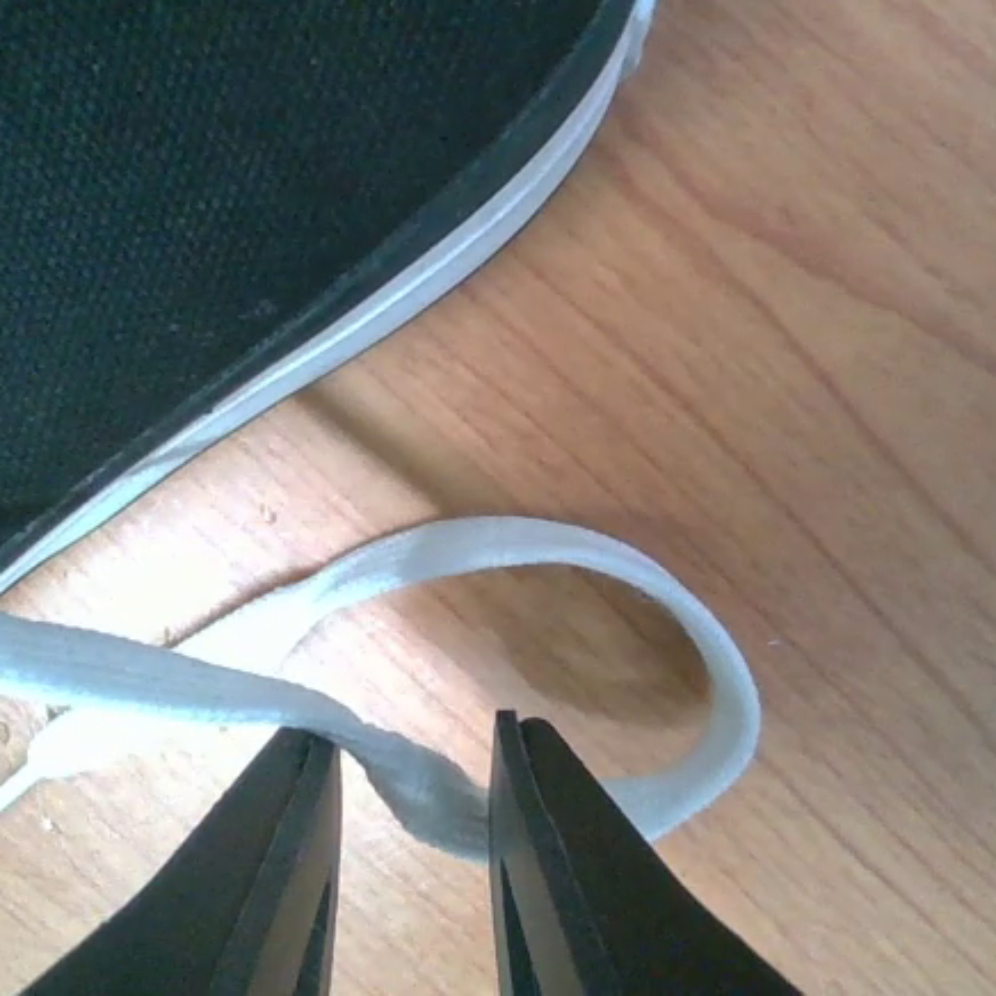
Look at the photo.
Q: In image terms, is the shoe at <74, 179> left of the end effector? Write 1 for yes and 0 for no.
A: 1
